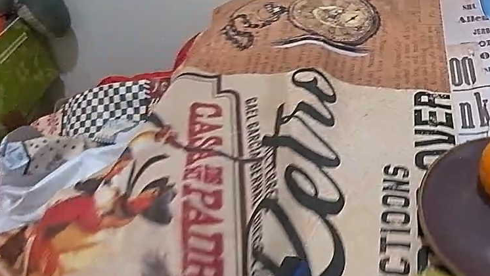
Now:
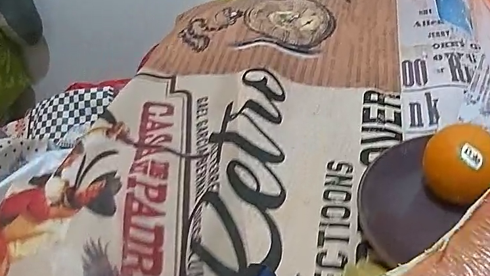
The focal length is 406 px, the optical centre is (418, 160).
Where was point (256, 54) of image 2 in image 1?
[304, 53]
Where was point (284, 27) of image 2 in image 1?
[328, 24]
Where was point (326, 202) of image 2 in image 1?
[386, 207]
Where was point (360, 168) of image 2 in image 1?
[417, 172]
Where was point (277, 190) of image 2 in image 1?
[335, 196]
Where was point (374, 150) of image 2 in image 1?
[428, 154]
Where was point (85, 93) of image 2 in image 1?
[119, 87]
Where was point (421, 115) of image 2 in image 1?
[472, 116]
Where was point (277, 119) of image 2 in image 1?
[330, 122]
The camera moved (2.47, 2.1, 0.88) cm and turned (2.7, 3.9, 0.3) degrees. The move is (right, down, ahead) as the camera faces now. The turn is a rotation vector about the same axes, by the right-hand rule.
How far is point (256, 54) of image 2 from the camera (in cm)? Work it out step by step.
In image 1: (304, 53)
Lens distortion: too large to triangulate
Depth by eye ≈ 44.1 cm
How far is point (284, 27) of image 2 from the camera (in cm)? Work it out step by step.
In image 1: (328, 24)
Lens distortion: too large to triangulate
Depth by eye ≈ 50.4 cm
